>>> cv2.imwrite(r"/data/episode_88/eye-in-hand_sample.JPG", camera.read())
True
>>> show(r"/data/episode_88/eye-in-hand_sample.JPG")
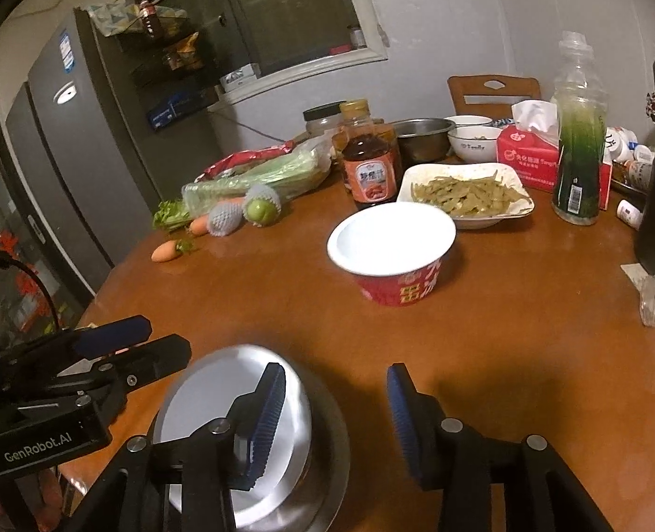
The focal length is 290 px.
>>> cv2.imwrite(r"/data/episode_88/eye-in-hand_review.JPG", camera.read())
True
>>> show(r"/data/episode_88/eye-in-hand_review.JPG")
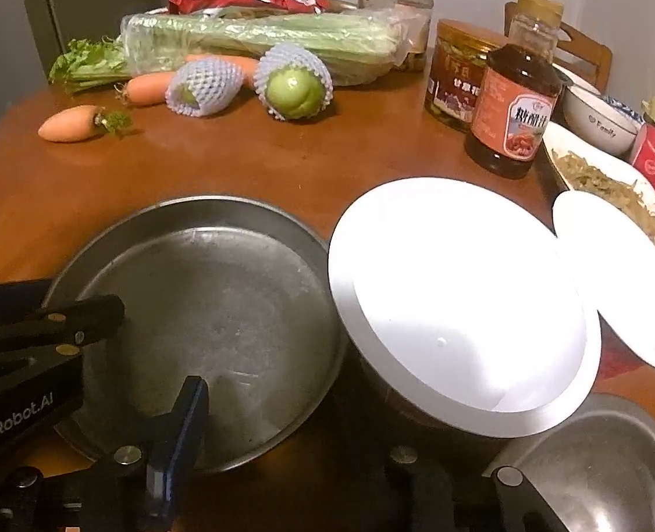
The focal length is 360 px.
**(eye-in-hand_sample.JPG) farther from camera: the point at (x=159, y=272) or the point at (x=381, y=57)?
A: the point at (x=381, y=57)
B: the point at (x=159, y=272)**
A

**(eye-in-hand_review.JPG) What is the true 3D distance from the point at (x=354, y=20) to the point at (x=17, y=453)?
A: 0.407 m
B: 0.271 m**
A

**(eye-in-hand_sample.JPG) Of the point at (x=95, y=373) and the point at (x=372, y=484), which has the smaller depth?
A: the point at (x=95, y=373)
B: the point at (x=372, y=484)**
A

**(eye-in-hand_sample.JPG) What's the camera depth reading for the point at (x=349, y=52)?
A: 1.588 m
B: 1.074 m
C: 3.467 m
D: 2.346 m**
B

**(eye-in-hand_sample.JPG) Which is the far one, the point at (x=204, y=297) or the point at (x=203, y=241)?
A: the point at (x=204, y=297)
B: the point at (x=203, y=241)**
B

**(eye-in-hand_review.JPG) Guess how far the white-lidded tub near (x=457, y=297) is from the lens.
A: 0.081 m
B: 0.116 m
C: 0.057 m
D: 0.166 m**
B

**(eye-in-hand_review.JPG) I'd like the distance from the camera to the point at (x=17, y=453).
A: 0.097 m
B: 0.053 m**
A

